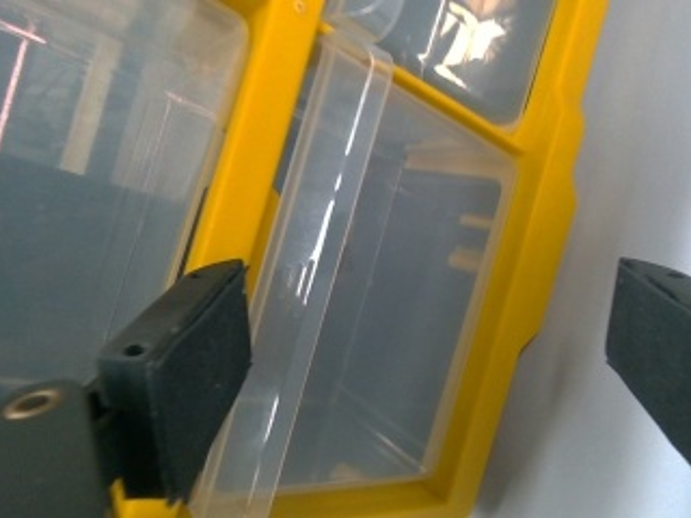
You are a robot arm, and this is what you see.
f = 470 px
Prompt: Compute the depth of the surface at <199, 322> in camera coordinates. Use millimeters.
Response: around 73 millimeters

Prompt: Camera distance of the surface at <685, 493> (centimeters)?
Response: around 11.8 centimeters

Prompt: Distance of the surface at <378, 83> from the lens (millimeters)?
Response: around 110 millimeters

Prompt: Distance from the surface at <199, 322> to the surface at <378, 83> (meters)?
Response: around 0.070 meters

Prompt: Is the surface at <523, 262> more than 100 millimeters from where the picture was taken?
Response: yes

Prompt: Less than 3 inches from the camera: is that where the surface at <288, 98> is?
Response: no

